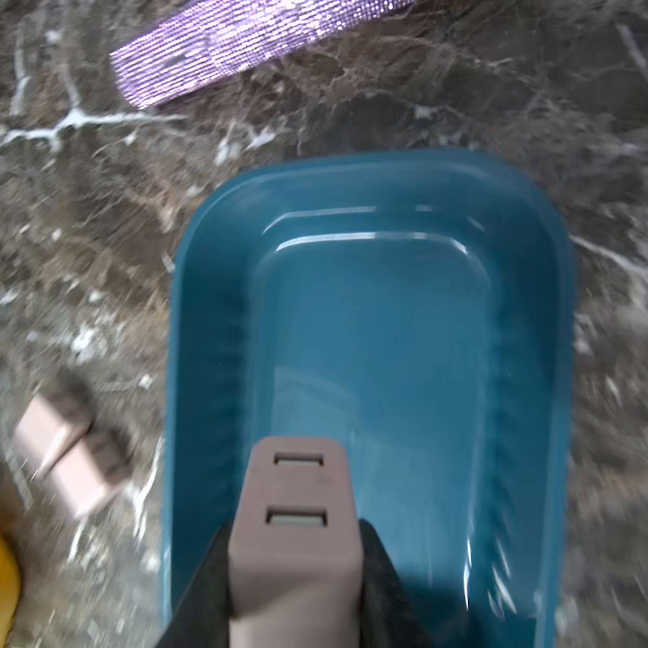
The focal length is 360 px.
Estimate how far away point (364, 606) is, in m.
0.072
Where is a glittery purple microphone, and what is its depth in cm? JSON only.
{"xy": [252, 39], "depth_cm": 22.9}
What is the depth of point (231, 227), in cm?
19.2
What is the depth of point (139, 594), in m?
0.269
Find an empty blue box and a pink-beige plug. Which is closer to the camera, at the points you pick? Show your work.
Empty blue box: pixel (393, 337), depth ≈ 20.7 cm
Pink-beige plug: pixel (294, 505), depth ≈ 8.4 cm
Depths: 8.4 < 20.7
Closer: pink-beige plug
